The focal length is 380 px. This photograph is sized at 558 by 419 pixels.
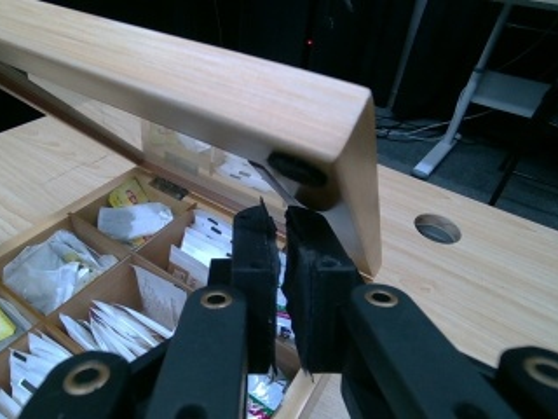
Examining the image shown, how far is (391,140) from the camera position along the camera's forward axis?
2.074m

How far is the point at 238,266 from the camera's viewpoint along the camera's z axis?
0.246 feet

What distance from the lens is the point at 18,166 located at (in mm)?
440

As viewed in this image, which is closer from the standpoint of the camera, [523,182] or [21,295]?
[21,295]

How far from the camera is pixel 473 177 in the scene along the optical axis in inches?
71.94

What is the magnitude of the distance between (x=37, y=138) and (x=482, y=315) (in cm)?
56.4

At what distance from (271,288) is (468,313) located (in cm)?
33.1

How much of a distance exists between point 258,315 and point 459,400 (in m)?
0.037

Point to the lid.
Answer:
[164,82]

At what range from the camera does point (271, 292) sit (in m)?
0.075

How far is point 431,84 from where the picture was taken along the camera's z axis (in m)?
2.164

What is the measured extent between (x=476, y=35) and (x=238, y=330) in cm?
232.5

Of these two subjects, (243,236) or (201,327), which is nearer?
(201,327)

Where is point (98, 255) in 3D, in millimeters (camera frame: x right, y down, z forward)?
(-131, 34, 263)

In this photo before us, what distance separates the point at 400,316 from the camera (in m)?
0.065

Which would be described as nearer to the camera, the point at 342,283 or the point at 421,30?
the point at 342,283

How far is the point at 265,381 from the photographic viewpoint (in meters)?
0.195

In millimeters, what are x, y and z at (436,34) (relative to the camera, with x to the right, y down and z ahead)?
(793, -888, 1989)
